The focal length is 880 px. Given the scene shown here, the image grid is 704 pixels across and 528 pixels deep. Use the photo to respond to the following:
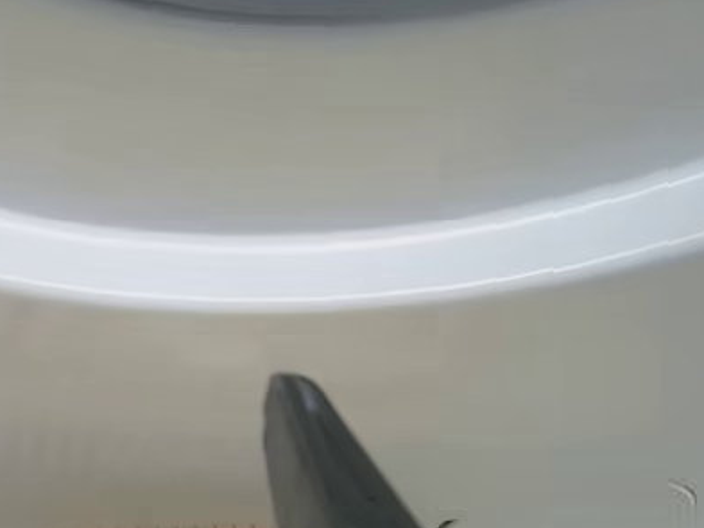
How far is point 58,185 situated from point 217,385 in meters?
0.085

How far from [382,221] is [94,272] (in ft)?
0.258

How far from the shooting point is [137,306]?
0.232 m

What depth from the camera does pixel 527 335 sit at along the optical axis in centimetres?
27.4

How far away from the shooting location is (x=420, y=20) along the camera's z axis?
20.0cm

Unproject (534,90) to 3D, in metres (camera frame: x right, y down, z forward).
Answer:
(0.040, -0.040, 0.226)

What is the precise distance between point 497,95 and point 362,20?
0.044m

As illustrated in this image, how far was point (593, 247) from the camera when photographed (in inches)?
10.31

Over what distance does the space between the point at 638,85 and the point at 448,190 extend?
0.049m

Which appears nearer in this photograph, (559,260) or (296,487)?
(296,487)

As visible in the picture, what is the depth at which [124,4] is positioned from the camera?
0.581 ft

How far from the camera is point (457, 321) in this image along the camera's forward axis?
263 mm

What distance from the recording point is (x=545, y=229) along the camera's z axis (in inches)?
10.29

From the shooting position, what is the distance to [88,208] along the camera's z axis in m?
0.223

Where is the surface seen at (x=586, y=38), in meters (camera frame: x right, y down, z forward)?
(0.049, -0.049, 0.216)

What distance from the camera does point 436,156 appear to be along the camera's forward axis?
9.32 inches

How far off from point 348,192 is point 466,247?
0.129 feet

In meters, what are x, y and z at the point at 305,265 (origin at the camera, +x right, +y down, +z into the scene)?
(-0.013, 0.001, 0.250)

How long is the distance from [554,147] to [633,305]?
5.5cm

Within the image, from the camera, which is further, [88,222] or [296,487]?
[88,222]
